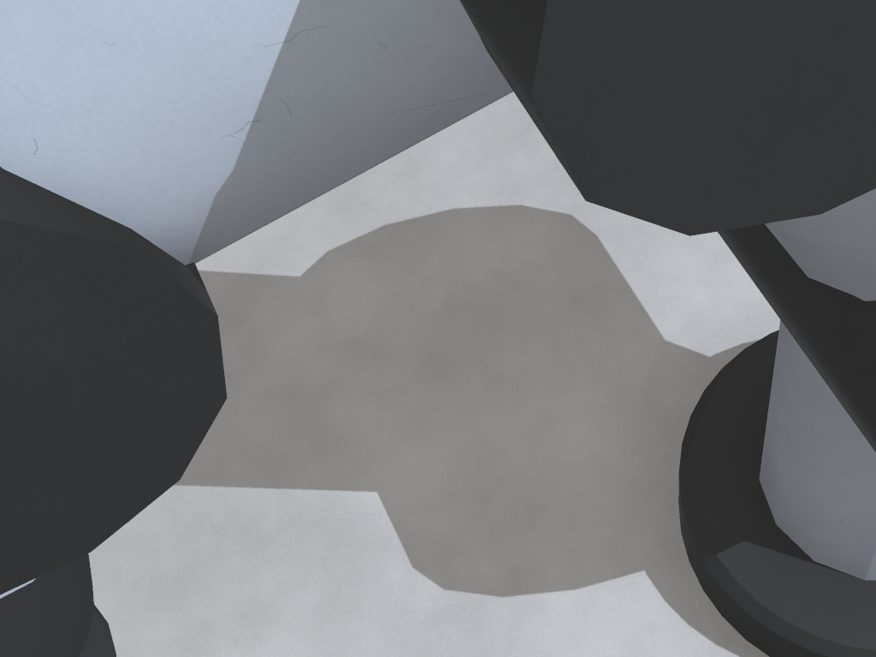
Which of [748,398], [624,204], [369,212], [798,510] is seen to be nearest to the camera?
[624,204]

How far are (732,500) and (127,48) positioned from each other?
340 millimetres

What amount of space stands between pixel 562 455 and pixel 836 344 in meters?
0.223

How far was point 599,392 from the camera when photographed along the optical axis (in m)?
0.527

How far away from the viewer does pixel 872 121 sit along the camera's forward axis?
0.167 meters

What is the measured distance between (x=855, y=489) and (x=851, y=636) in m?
0.068

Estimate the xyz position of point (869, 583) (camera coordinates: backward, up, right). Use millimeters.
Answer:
(-439, -83, 140)

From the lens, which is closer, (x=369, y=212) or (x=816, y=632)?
(x=816, y=632)

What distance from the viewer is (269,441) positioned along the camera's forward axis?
0.537 metres

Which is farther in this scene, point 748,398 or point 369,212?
point 369,212

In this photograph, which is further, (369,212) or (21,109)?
(369,212)

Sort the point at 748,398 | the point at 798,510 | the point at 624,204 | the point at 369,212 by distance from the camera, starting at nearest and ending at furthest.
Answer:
the point at 624,204 < the point at 798,510 < the point at 748,398 < the point at 369,212

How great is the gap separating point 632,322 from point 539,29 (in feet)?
1.370

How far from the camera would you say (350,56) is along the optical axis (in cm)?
16.4

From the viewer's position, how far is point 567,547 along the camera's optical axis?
0.497 m

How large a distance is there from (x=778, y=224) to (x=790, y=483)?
0.171 m

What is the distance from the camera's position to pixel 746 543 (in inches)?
17.78

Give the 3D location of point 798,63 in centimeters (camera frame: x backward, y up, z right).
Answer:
(-15.1, 2.9, 4.0)

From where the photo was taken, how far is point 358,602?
498 mm

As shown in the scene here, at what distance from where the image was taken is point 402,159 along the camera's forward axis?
0.598m

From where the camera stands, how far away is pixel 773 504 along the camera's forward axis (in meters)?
0.448

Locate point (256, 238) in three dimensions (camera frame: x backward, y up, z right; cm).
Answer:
(-58.8, 3.9, -7.9)

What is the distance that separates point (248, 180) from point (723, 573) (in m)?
0.312
